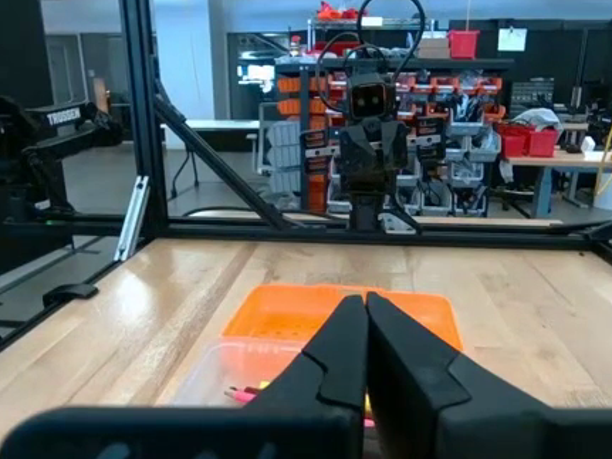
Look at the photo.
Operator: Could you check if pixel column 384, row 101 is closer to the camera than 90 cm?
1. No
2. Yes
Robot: 2. Yes
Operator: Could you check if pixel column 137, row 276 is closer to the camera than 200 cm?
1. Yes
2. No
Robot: 1. Yes
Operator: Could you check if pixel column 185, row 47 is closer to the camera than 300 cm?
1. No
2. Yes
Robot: 1. No
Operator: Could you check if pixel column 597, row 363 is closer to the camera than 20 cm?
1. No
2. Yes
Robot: 1. No
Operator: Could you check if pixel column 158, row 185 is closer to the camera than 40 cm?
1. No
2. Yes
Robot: 1. No
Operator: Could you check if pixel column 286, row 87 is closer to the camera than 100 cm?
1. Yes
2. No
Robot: 2. No
